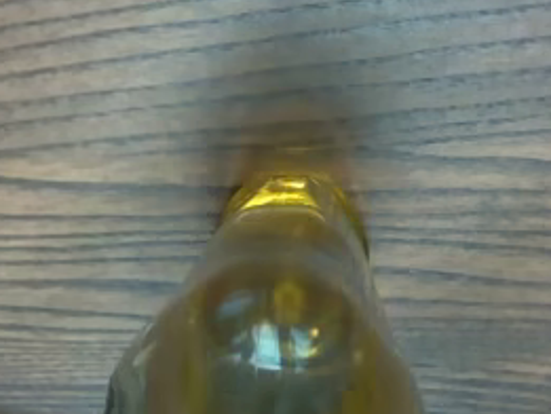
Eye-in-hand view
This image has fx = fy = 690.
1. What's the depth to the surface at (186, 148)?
Roughly 20.5 cm from the viewpoint.
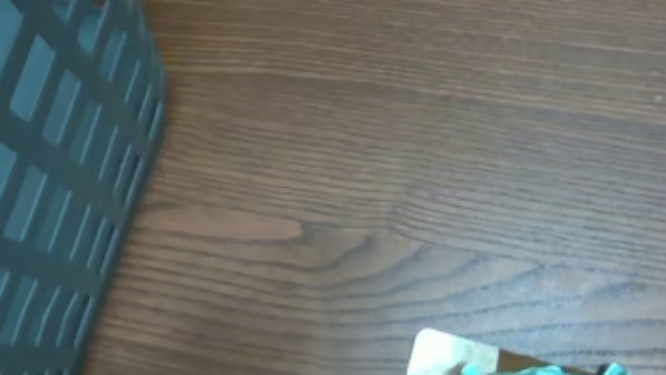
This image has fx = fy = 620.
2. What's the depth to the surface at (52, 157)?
Roughly 24.2 cm from the viewpoint.
